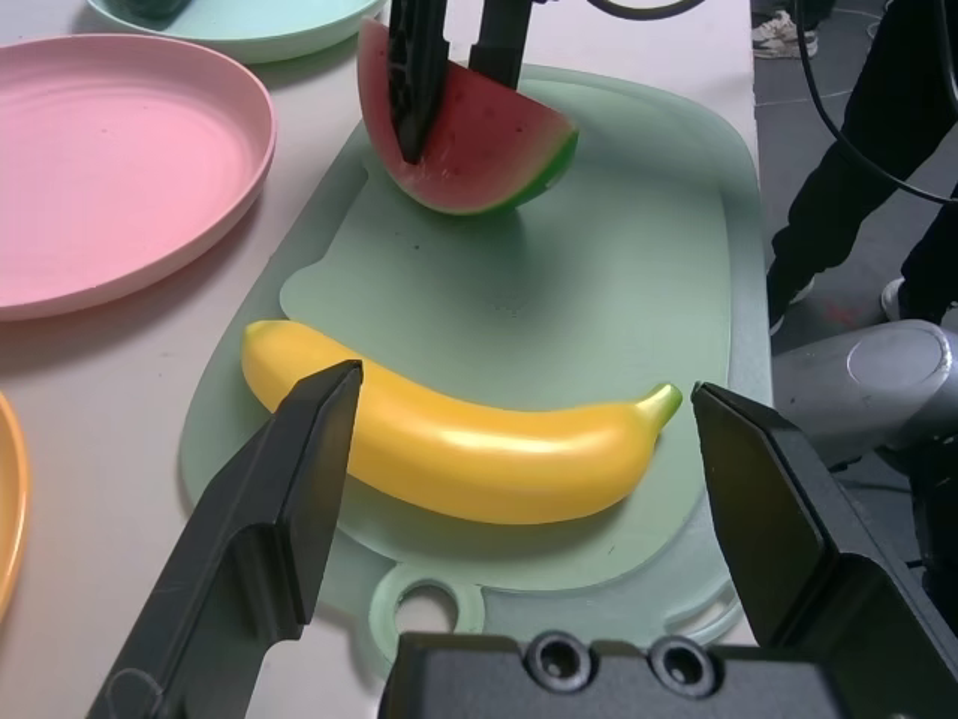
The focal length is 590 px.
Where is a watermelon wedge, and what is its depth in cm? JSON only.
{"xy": [500, 149], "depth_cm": 24.1}
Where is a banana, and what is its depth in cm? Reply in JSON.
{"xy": [446, 456], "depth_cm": 17.6}
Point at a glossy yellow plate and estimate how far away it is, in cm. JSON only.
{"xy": [15, 472], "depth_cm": 19.3}
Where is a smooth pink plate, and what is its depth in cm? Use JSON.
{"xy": [138, 141], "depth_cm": 30.3}
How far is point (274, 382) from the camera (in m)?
0.20
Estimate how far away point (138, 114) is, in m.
0.31
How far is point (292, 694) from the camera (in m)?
0.18
